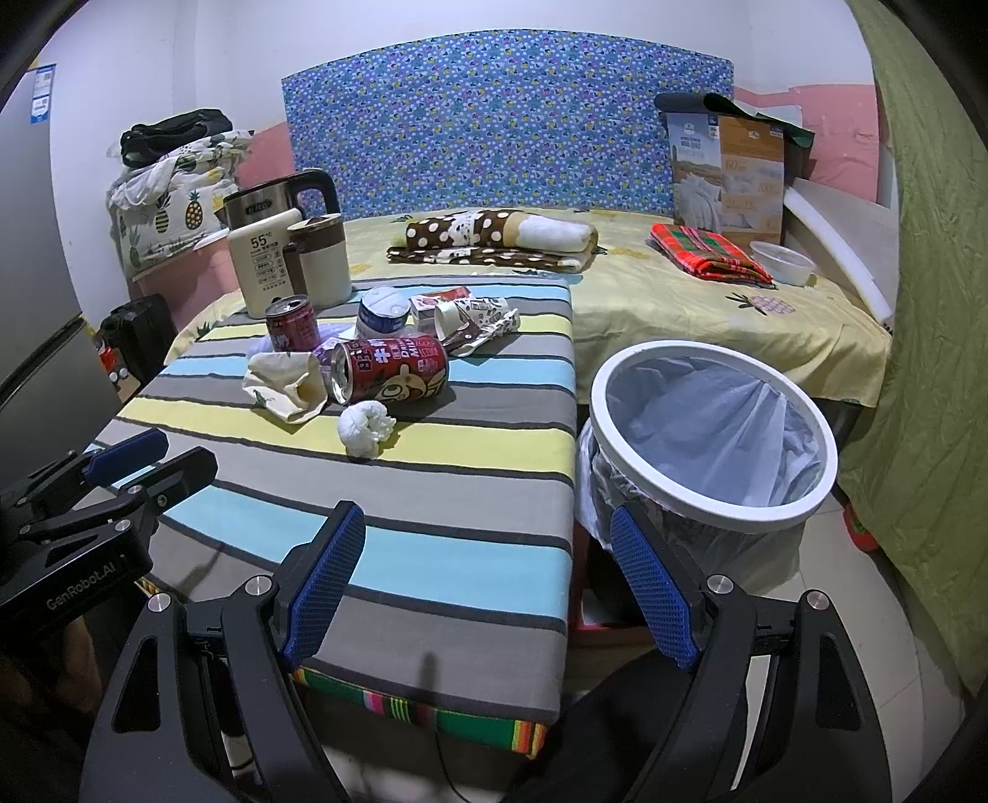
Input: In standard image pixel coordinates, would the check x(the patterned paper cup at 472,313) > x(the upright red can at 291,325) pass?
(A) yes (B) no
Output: A
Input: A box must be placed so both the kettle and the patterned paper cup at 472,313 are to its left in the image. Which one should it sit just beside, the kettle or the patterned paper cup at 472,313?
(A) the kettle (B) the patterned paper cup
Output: B
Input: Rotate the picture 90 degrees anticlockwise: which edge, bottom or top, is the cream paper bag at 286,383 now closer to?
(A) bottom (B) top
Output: A
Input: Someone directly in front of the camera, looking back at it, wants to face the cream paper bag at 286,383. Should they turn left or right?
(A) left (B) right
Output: B
